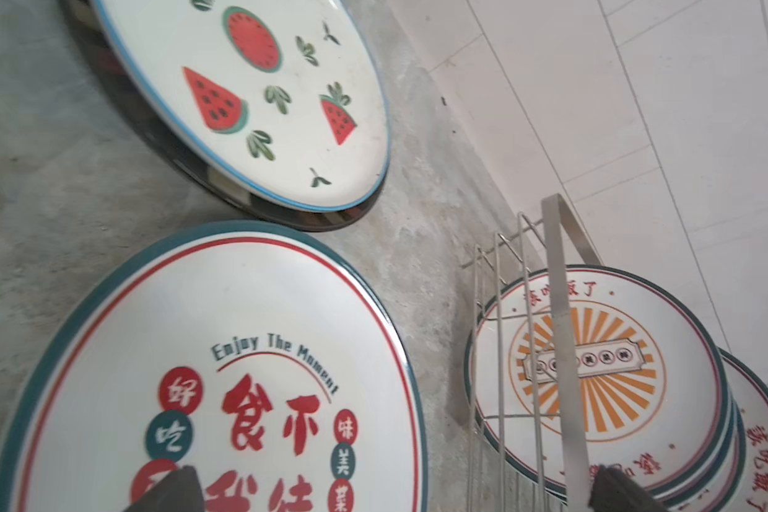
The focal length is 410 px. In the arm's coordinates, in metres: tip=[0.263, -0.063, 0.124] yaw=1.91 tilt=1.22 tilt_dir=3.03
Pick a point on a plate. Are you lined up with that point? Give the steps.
Plate: at (226, 361)
Going straight down, the gripper lands at: (149, 506)
Error right in the image ≈ 0.014 m
Error up in the image ≈ 0.054 m
Image right, in the arm's axes = (cos(yaw), sin(yaw)) = (cos(1.91), sin(1.91)) = (-0.333, 0.943)
Image up, in the arm's axes = (-sin(yaw), cos(yaw)) = (-0.943, -0.333)
Move = error right × image right + error up × image up = 0.014 × (-0.333, 0.943) + 0.054 × (-0.943, -0.333) = (-0.056, -0.005) m
Target = tip + move = (0.263, -0.063) + (-0.056, -0.005) = (0.207, -0.068) m
Distance to move = √((-0.056)² + (-0.005)²) = 0.056 m
Lined up (within 0.02 m)? 0.056 ≥ 0.02, so no
